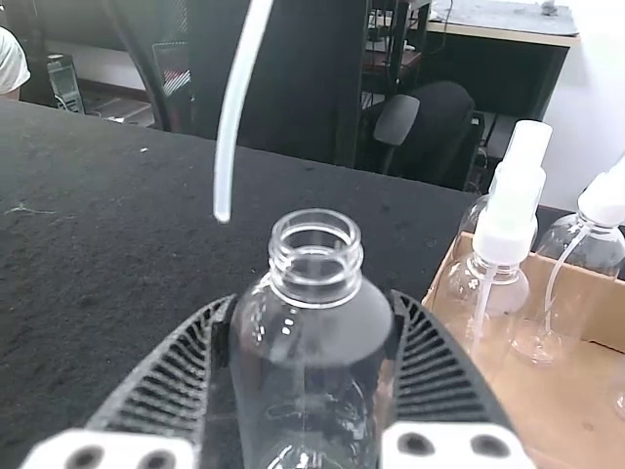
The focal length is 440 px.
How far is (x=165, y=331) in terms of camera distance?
0.884 feet

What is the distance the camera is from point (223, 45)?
0.700m

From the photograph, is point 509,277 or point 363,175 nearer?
point 509,277

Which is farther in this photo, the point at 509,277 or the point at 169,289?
the point at 169,289

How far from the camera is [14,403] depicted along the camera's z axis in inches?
9.17

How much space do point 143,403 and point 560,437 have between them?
229 millimetres

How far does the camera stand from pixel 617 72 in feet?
4.374

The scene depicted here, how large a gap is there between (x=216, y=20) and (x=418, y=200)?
1.569ft

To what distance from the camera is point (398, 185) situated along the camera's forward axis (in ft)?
1.309

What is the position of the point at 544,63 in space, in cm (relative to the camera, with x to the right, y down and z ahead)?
(67.8, -47.4, 126.8)

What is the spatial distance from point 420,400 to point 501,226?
0.369 feet

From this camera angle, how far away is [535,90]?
1.316 metres

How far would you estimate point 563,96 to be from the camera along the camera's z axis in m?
1.414

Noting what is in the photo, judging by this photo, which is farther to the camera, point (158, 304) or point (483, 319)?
point (158, 304)

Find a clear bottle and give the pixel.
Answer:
(313, 342)

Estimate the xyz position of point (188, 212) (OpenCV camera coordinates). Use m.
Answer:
(-0.095, -0.014, 0.358)

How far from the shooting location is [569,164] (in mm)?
1517

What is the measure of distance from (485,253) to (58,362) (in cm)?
23.5
